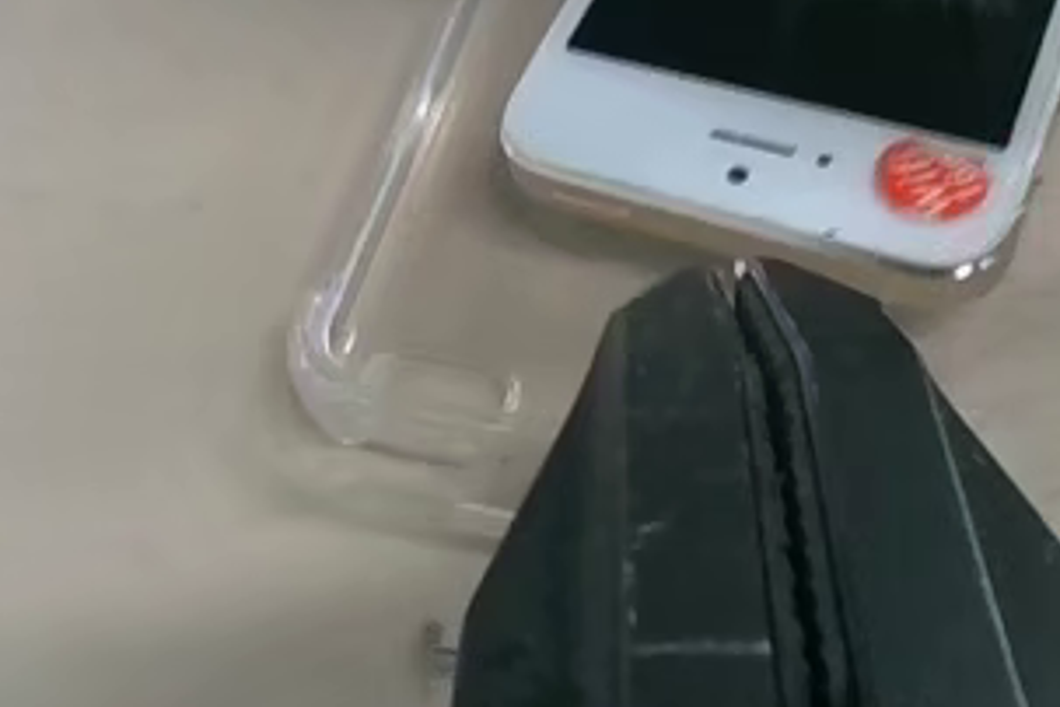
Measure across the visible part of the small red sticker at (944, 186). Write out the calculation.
Physical size ≈ 1.1 cm
Edges: (880, 170), (985, 197)
Size in the image = √((985 - 880)² + (197 - 170)²) = 108 px
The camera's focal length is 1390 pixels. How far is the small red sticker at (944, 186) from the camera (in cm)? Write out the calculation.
Depth = focal length × physical size / size in the image = 1390 × 1.1 / 108 = 14.2 cm
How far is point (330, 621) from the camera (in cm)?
12.9
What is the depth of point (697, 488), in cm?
6.9
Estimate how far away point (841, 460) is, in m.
0.069
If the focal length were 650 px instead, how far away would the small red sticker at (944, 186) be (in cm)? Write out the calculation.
Depth = focal length × physical size / size in the image = 650 × 1.1 / 108 = 6.6 cm
